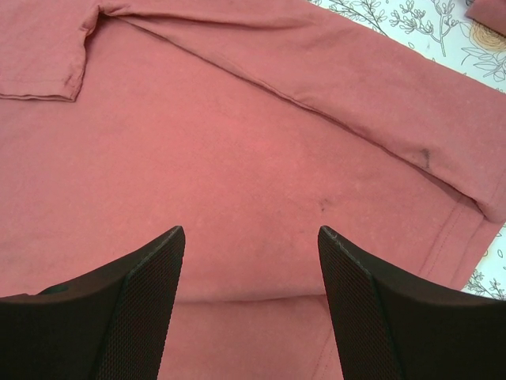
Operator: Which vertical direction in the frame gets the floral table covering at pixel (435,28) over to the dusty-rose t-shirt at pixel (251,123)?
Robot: down
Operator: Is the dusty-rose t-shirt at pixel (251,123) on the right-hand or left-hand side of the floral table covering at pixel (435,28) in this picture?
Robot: left
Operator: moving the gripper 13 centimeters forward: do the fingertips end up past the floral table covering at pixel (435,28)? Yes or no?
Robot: no
